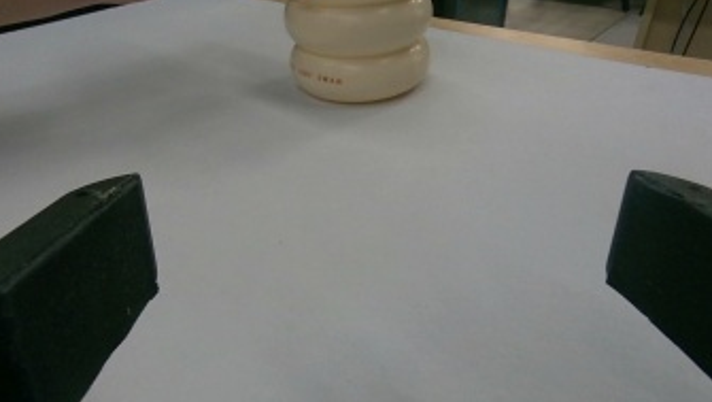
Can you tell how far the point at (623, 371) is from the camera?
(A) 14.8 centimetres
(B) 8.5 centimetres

A

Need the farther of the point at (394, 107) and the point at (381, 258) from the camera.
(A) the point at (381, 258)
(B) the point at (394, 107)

B

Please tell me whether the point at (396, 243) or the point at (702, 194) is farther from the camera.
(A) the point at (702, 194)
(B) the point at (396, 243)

B

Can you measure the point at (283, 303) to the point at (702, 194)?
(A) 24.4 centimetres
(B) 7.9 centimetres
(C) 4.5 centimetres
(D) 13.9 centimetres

D

